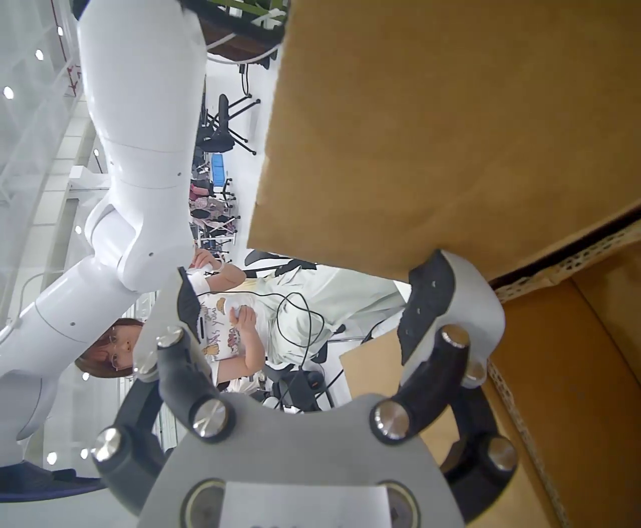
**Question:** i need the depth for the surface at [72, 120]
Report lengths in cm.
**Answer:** 467.6 cm

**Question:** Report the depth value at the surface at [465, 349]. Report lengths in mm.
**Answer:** 68 mm

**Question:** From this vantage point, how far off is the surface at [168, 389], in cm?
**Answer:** 6.5 cm

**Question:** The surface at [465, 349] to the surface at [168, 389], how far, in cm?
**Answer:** 8.6 cm

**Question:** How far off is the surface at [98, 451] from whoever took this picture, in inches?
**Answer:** 2.2 in

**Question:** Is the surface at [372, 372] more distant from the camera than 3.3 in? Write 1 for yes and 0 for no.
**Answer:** 1

